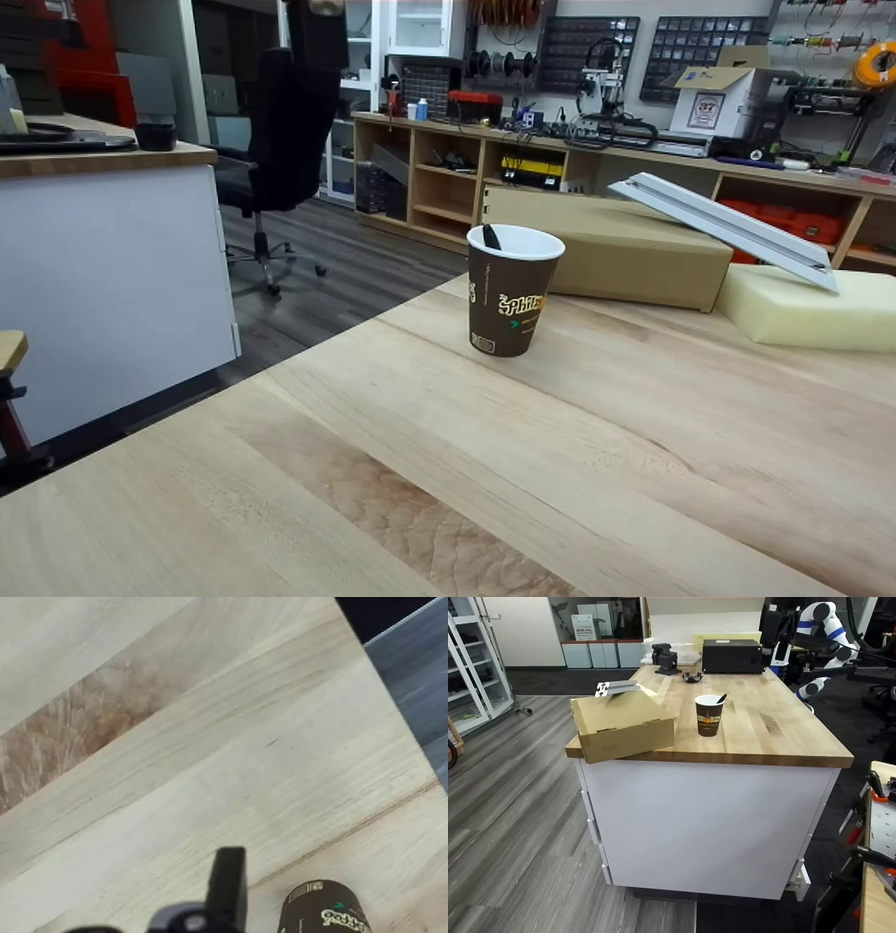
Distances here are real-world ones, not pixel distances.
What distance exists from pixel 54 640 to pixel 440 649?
1040 millimetres

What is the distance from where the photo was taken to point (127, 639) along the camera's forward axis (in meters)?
0.369

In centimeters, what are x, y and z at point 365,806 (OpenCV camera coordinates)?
(10.0, 2.9, 39.0)

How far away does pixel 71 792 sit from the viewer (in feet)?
1.335

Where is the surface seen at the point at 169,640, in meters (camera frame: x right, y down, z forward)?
(-0.033, -0.077, 0.366)

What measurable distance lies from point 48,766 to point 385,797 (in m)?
0.231

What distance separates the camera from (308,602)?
350 millimetres

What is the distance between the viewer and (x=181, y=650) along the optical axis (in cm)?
36.8

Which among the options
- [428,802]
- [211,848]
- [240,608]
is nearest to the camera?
[240,608]

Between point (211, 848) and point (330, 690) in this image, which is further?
point (211, 848)

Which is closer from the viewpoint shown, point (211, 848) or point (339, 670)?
point (339, 670)

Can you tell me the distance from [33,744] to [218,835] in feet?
0.450

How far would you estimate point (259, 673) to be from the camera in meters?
0.367

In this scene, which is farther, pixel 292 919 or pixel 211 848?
pixel 211 848

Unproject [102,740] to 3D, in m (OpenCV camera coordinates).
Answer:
(-0.079, -0.015, 0.392)

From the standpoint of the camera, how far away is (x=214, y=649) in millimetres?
365

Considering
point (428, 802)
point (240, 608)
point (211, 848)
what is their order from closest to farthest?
point (240, 608)
point (428, 802)
point (211, 848)

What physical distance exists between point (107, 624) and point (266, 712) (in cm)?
11.1

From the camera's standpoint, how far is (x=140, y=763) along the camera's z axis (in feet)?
1.295

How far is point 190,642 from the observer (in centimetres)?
36.5

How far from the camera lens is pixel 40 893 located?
437 millimetres

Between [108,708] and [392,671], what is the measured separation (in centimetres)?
99.6

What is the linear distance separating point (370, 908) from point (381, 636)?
0.927 m
